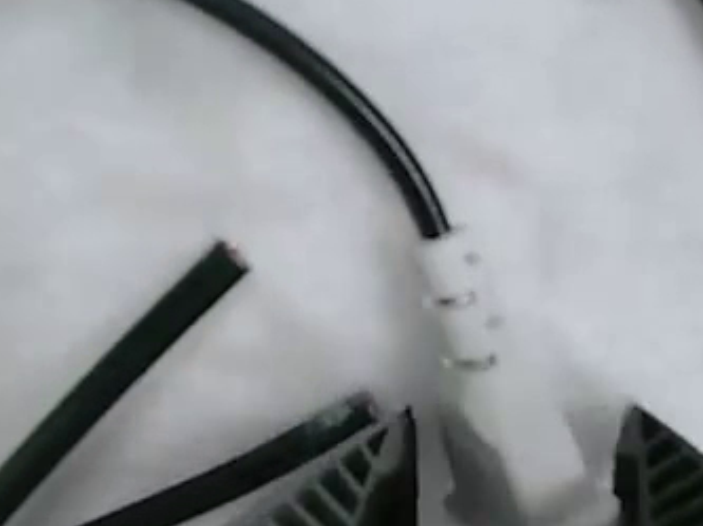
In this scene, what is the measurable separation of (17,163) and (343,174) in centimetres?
3.6

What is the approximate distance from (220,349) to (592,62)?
5.8cm

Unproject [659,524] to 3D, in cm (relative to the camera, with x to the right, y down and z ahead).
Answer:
(3.4, 2.9, 10.1)

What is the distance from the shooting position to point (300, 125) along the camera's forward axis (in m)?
0.11

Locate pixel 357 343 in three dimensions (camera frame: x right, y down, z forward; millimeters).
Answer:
(1, 10, 122)

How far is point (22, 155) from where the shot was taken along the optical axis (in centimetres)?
11.4

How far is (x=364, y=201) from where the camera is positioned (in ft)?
0.37

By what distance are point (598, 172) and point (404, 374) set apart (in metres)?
0.04

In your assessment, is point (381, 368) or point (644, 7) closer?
point (644, 7)

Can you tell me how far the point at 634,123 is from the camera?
0.11m

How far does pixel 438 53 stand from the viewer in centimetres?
10.6

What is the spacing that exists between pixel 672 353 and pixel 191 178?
64mm

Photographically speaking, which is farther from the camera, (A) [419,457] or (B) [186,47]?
(A) [419,457]

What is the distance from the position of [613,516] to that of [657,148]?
4.6 centimetres

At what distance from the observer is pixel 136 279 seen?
0.12 meters

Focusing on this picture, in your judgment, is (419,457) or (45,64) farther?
(419,457)

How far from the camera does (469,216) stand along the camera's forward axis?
4.48 inches

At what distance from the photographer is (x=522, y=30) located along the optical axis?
0.10 meters

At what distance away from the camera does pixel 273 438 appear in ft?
0.42

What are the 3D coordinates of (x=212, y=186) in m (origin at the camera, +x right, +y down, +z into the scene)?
(-0.016, -0.009, 0.114)
